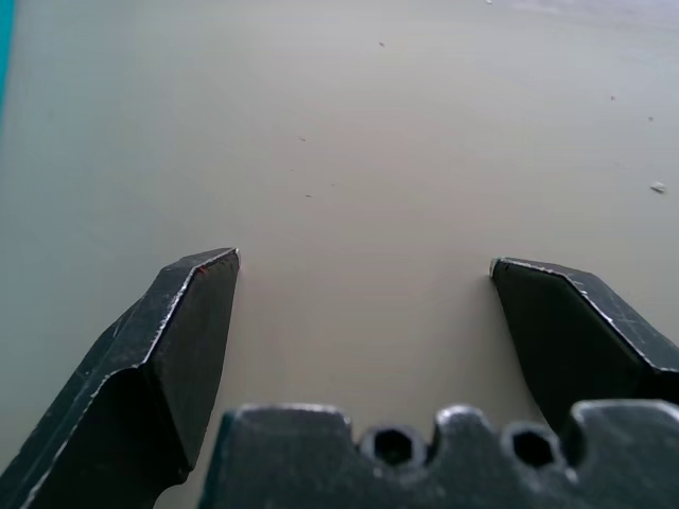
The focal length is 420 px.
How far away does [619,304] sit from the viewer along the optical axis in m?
0.07

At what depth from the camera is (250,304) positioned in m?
0.10

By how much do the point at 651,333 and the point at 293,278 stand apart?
0.07 metres

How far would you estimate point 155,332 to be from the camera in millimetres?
61

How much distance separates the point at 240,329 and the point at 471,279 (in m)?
0.06

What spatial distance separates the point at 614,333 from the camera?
6.3 centimetres

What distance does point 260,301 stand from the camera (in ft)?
0.33

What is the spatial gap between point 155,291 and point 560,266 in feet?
0.25

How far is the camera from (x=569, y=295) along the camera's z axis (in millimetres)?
72

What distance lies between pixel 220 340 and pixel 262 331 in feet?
0.05

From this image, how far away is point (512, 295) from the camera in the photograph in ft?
0.30

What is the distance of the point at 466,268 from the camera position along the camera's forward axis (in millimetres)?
109

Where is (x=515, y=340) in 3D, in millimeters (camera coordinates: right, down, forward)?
(39, 19, 91)

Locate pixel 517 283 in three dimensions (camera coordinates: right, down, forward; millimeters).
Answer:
(39, 6, 89)

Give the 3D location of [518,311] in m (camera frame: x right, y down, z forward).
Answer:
(0.039, 0.012, 0.089)

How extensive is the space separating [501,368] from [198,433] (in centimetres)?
6.5

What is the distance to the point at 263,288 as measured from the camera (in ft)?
0.34
